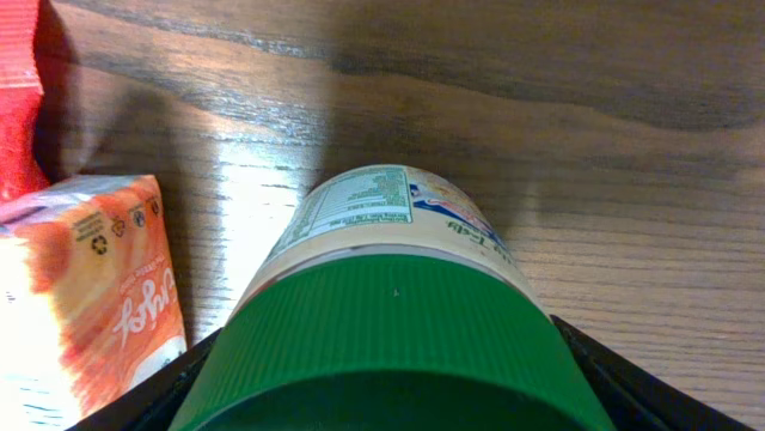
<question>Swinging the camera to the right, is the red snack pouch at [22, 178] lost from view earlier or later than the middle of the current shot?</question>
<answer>earlier</answer>
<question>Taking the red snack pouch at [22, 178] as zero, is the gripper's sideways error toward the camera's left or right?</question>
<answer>right</answer>
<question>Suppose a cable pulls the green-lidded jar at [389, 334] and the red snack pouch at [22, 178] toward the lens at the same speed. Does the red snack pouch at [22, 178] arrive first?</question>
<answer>no</answer>
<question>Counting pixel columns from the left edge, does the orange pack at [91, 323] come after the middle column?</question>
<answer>no</answer>
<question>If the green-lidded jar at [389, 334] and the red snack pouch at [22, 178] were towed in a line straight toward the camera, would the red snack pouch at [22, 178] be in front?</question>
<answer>no</answer>
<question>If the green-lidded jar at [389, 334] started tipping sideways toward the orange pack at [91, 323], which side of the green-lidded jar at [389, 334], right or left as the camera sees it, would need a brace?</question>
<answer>left</answer>
